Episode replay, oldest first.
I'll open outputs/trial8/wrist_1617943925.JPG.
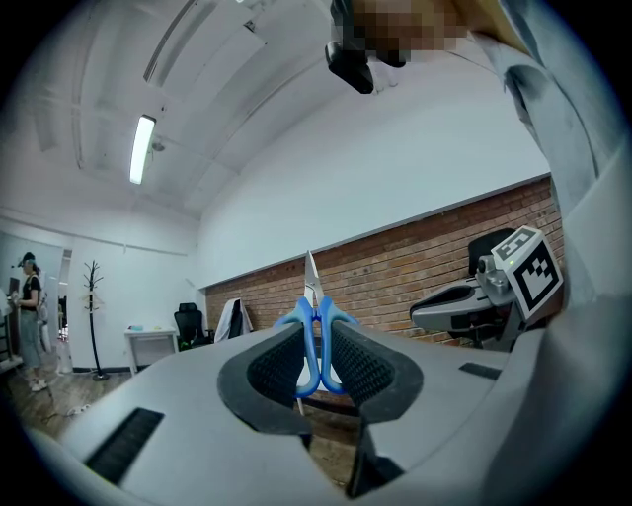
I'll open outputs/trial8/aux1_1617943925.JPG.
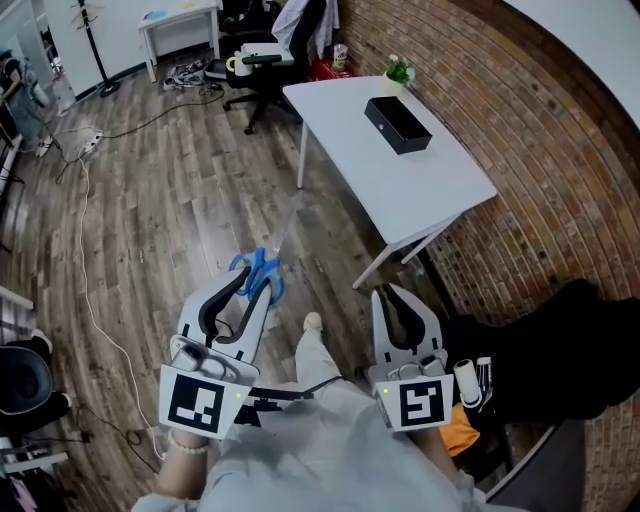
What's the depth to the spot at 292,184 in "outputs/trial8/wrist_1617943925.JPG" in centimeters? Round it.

144 cm

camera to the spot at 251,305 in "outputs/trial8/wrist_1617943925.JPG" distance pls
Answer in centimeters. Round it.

174 cm

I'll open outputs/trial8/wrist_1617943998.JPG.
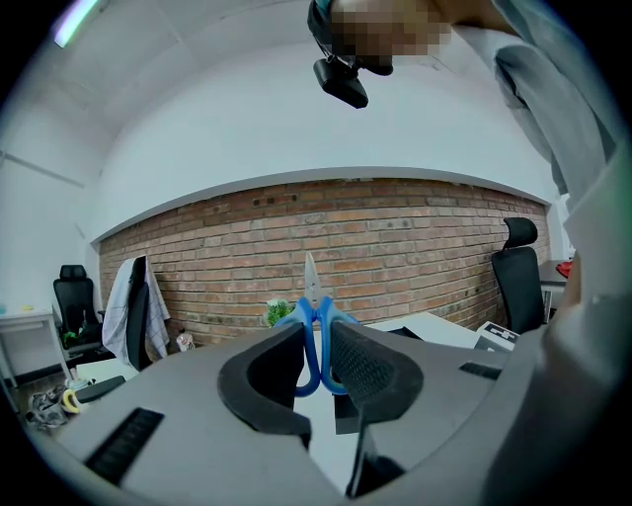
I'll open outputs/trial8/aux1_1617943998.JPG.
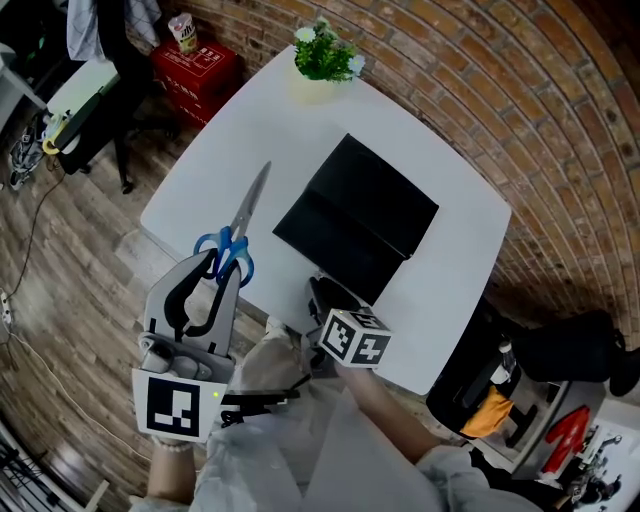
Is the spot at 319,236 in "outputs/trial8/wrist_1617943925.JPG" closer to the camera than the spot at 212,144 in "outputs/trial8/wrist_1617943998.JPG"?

No

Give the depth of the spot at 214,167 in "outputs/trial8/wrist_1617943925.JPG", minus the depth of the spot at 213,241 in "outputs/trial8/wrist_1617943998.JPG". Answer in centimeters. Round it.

136 cm

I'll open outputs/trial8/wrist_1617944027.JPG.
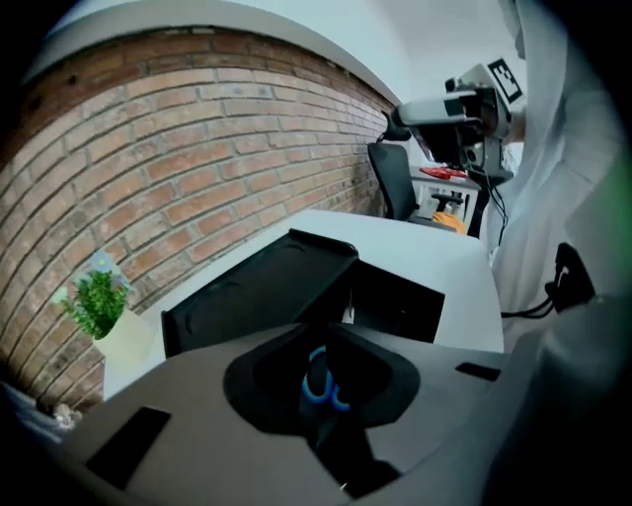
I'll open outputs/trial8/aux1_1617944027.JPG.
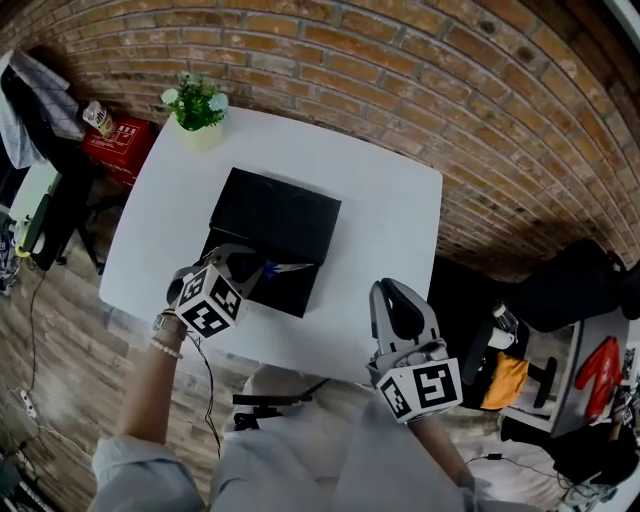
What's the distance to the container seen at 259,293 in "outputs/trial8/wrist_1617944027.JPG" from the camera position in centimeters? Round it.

17 cm

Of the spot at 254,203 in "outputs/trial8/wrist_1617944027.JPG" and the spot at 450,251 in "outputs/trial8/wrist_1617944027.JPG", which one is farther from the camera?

The spot at 254,203 in "outputs/trial8/wrist_1617944027.JPG"

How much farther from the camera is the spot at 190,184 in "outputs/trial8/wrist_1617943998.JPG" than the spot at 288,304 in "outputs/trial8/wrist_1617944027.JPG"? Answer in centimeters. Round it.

45 cm

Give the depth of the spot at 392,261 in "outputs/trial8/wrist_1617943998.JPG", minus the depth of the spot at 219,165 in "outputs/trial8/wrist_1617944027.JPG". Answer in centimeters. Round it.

34 cm

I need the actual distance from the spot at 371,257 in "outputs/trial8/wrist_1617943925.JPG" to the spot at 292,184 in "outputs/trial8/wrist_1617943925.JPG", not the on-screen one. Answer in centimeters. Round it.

105 cm

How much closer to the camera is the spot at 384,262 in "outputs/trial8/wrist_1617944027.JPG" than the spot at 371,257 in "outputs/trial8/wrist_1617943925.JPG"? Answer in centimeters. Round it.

79 cm

